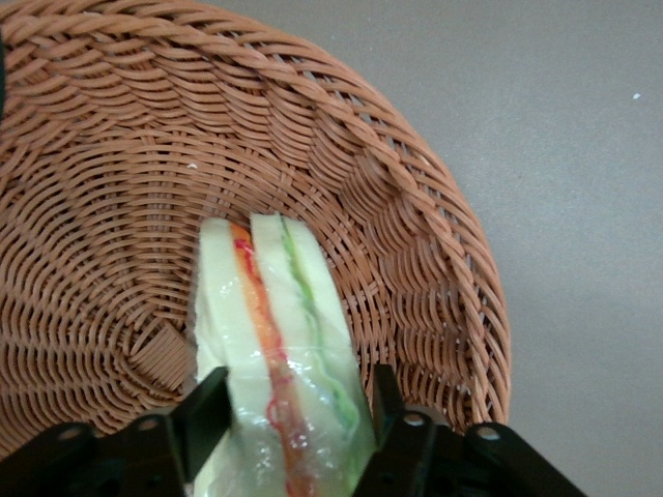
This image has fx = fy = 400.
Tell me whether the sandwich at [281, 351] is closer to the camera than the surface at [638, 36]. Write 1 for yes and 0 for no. 1
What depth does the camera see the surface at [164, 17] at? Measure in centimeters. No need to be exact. 14cm
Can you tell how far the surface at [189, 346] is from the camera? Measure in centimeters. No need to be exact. 19cm
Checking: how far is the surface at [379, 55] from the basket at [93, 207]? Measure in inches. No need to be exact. 6in
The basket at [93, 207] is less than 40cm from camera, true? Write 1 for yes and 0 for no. 1
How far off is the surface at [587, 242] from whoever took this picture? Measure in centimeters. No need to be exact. 20cm
